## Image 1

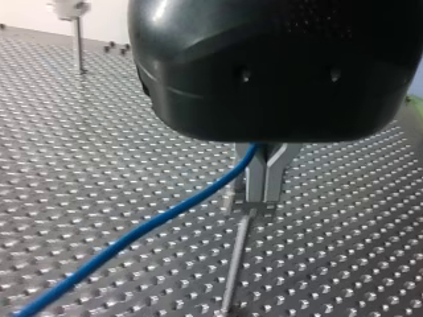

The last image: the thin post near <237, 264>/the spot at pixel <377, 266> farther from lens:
the spot at pixel <377, 266>
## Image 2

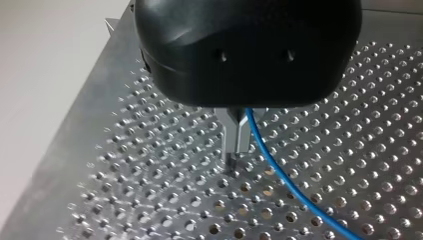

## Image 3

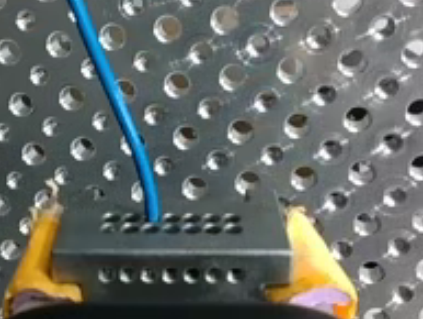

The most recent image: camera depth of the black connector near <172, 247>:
112 mm
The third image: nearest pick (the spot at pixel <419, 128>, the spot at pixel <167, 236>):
the spot at pixel <167, 236>
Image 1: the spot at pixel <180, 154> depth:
490 mm
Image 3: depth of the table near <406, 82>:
225 mm
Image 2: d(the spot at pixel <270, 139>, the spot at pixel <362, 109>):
103 mm
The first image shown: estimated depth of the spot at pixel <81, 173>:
437 mm
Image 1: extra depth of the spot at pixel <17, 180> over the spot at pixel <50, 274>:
94 mm
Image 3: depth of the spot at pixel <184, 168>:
245 mm
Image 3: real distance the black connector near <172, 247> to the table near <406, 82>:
140 mm
